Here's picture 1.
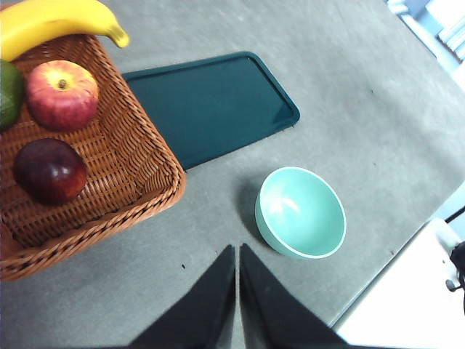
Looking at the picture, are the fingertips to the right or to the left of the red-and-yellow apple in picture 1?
right
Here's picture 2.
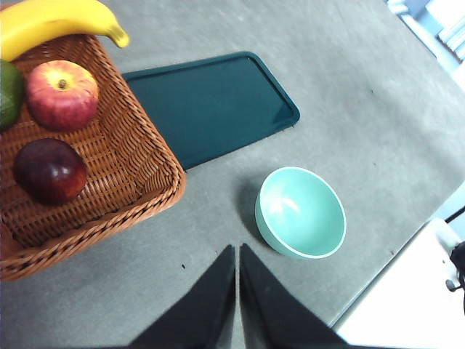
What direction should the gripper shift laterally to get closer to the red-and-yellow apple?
left
